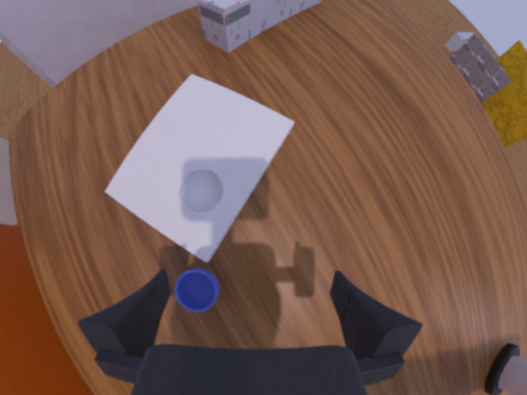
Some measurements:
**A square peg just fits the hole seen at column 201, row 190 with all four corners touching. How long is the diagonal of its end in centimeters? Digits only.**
3.5

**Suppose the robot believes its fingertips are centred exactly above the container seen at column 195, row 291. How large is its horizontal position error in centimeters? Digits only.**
4.3

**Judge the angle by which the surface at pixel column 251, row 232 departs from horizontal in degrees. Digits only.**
0

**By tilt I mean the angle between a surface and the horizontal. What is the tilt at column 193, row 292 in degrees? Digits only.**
0

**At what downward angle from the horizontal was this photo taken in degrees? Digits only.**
77

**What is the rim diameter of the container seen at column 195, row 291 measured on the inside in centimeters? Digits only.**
2.9

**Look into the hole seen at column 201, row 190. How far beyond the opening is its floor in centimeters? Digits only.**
0.6

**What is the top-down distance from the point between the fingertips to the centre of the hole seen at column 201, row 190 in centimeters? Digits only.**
7.2

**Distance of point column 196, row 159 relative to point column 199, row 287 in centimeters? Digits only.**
10.2

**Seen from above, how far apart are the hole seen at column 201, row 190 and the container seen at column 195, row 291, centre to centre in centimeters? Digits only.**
7.7

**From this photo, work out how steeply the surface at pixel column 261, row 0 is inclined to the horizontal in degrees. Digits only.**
90

